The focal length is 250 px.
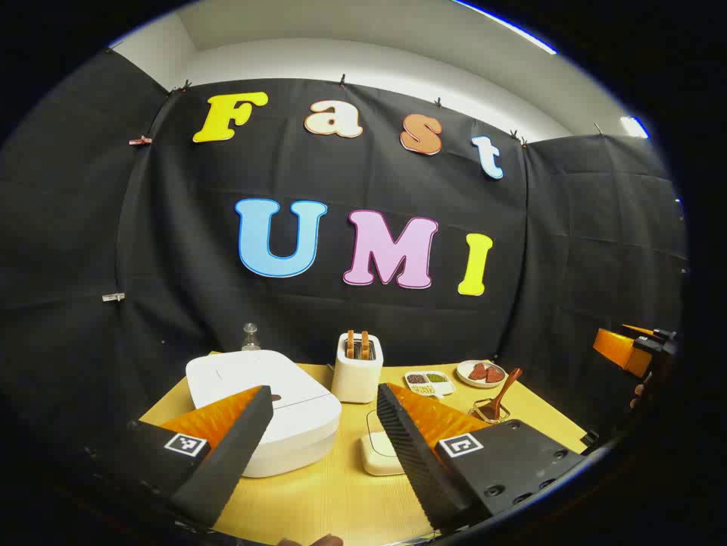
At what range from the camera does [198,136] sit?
665 mm

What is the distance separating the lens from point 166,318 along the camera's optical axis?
692 mm

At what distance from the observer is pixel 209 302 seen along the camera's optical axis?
28.76 inches

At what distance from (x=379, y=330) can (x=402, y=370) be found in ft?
0.64

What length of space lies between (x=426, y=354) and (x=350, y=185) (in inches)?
30.16

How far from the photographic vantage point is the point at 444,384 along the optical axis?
27.97 inches

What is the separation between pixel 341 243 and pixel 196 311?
24.03 inches

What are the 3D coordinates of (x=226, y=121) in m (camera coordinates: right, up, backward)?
(-0.520, 0.716, -0.683)

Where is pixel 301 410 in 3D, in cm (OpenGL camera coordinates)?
(-9.0, -24.9, -31.9)

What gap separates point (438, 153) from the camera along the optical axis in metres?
0.85

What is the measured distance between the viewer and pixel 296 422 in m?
0.29

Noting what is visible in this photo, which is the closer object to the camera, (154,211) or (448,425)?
(448,425)

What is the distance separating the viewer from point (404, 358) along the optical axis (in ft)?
2.82

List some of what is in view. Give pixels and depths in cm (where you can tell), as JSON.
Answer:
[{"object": "yellow wooden tabletop", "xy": [320, 494]}, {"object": "closed white rounded-square rice cooker", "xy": [298, 427], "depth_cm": 28.1}]

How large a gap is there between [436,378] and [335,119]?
1.15m

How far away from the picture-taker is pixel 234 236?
756 millimetres

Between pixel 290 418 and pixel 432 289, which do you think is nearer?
pixel 290 418

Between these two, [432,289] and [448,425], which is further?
[432,289]
